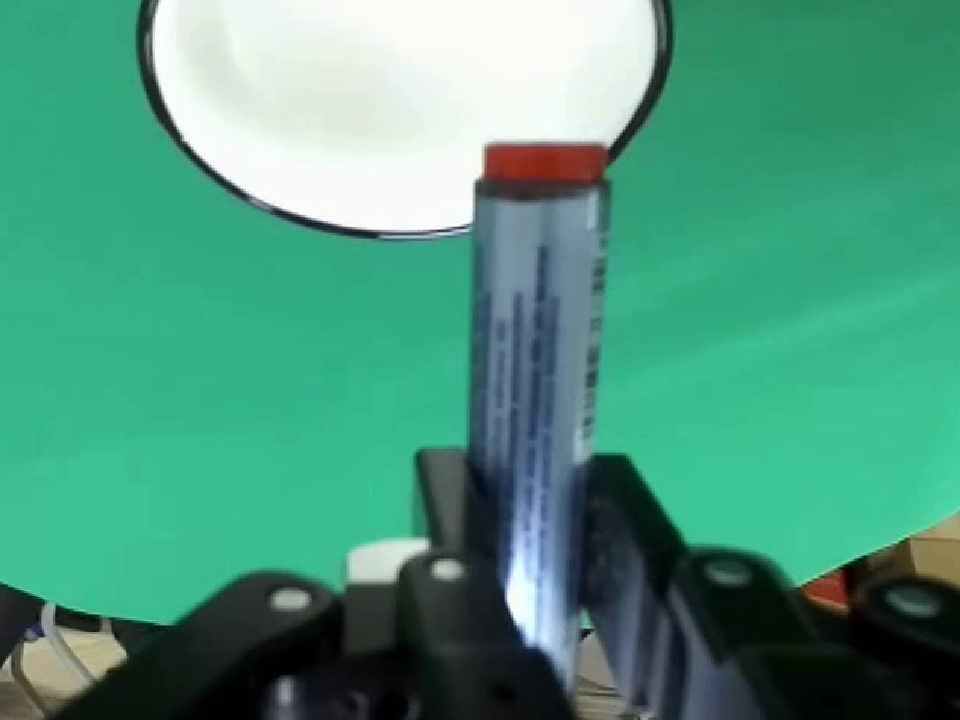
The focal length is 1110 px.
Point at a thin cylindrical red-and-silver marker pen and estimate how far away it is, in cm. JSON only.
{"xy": [539, 334], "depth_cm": 14.6}
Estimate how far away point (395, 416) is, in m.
0.475
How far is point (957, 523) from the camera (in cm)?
244.8
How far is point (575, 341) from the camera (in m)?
0.147
